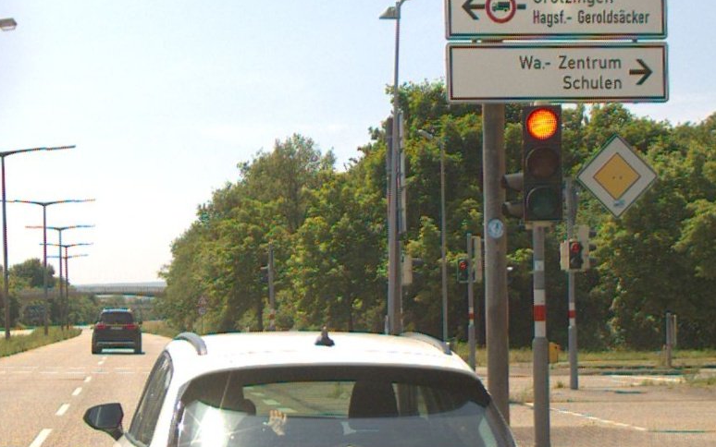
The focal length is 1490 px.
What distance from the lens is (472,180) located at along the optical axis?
70235 mm

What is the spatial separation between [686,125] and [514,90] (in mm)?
53616

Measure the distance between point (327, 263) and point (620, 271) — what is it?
503 inches

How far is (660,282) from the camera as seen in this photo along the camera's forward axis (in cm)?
5722

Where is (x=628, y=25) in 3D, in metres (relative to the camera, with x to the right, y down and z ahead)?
(3.06, -2.15, 17.76)

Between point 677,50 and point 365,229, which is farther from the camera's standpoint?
point 365,229

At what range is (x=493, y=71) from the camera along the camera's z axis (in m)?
17.4

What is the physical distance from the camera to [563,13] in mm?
17566

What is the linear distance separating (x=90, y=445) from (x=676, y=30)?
8238 millimetres

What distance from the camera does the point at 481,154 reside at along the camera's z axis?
62.3m

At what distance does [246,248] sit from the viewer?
72.0 meters

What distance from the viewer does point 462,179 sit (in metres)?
62.5

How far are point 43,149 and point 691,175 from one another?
29.3 metres

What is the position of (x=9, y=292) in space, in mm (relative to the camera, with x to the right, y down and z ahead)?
(-16275, 3036, 68610)

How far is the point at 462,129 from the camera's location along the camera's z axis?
62.3 metres

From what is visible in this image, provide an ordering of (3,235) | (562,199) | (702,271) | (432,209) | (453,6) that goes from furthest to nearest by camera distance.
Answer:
1. (3,235)
2. (432,209)
3. (702,271)
4. (453,6)
5. (562,199)

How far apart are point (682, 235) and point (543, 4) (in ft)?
107

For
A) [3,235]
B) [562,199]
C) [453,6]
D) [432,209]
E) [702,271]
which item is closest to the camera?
[562,199]

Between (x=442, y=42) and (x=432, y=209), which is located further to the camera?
(x=432, y=209)

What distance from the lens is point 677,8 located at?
17.6 m

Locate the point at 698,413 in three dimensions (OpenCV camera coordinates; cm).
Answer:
(514, 278, 2332)

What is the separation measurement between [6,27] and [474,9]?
1004 inches

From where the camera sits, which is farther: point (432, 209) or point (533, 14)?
point (432, 209)
